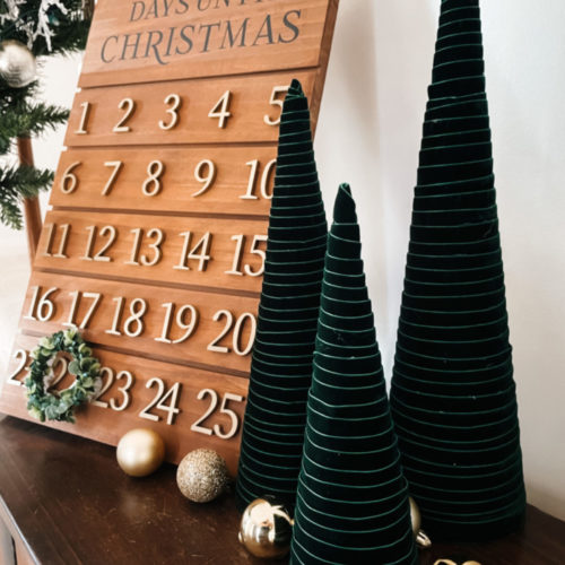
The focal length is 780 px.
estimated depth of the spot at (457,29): 0.538 metres.
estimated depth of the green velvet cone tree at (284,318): 0.571 metres.
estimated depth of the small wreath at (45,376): 0.782 metres.
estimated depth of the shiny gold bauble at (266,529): 0.550 metres.
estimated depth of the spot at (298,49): 0.699 metres.
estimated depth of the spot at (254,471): 0.592 metres.
